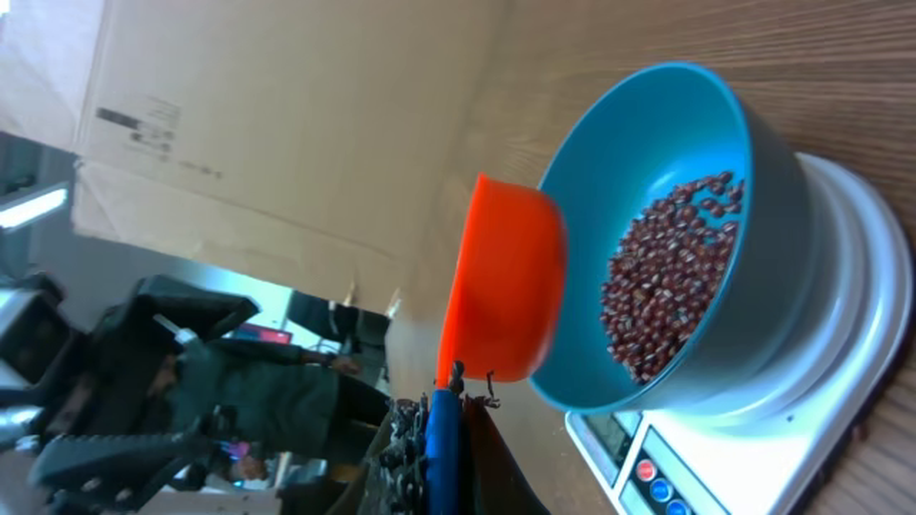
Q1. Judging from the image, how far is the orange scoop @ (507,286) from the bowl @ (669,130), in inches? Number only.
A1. 7.2

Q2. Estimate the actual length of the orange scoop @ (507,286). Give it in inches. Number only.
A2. 2.1

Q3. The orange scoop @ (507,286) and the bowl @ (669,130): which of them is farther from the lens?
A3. bowl

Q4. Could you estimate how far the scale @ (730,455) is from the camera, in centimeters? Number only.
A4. 21.3

